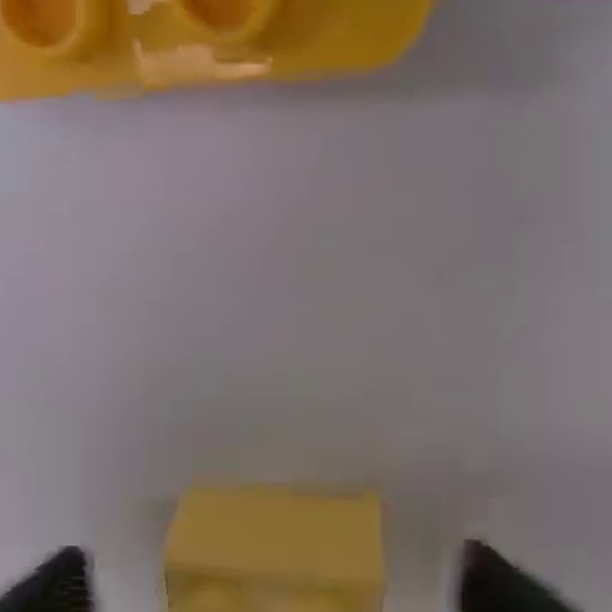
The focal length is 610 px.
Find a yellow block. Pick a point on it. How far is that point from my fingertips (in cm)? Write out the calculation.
Where the fingertips would meet: pixel (273, 577), depth ≈ 9.5 cm
Yellow block: pixel (272, 571), depth ≈ 8.2 cm
Ahead = object depth − fingertip depth = 8.2 − 9.5 = -1.3 cm
Right of the fingertips ≈ 0.0 cm
Down from the fingertips ≈ -0.6 cm
Total distance = √(ahead² + right² + down²) = √((-1.3)² + 0.0² + (-0.6)²) = 1.4 cm
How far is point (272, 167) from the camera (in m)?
0.077
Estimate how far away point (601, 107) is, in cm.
6.9
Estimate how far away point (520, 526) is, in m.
0.097
